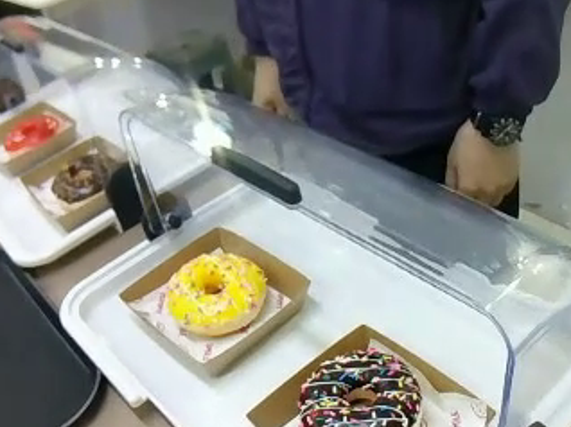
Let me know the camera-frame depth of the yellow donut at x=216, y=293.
The yellow donut at x=216, y=293 is at a depth of 61.4 cm.

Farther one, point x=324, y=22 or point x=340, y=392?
Out of point x=324, y=22 and point x=340, y=392, the one further from the camera is point x=324, y=22.

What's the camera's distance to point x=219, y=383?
The range from the camera to point x=219, y=383 is 54.8 cm.

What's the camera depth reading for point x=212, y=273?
The range from the camera to point x=212, y=273 is 61.2 cm.

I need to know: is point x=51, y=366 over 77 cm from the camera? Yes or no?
No

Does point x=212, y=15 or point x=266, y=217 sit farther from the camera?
Ranking point x=212, y=15 and point x=266, y=217 by depth, the farther comes out as point x=212, y=15.

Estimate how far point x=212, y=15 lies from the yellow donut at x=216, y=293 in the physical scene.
The direct distance between the yellow donut at x=216, y=293 and point x=212, y=15 works out to 198.7 cm.

